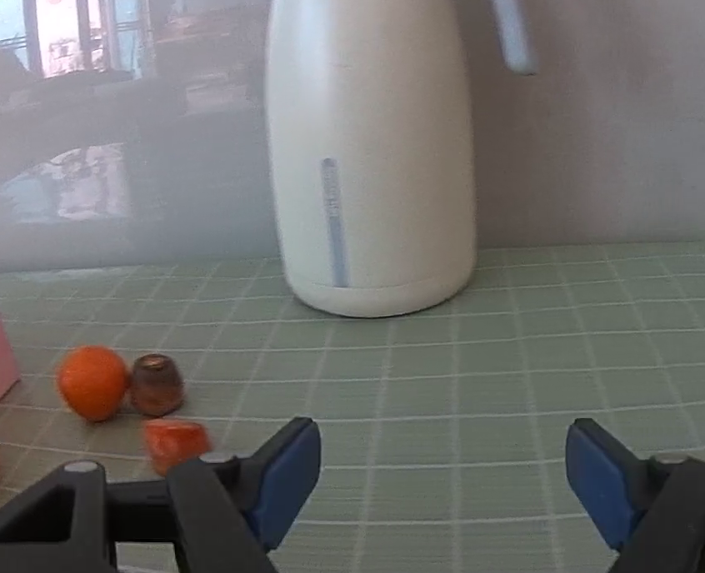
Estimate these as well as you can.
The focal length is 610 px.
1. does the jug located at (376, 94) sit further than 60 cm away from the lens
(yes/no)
no
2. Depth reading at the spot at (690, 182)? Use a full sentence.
The distance from the camera to the spot at (690, 182) is 43.2 cm.
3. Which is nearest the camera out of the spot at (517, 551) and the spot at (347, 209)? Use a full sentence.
Of the spot at (517, 551) and the spot at (347, 209), the camera is closer to the spot at (517, 551).
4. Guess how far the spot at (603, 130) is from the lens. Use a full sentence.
The estimated depth of the spot at (603, 130) from the camera is 43.0 cm.
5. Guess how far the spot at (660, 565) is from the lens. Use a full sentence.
The camera sees the spot at (660, 565) at a depth of 5.9 cm.
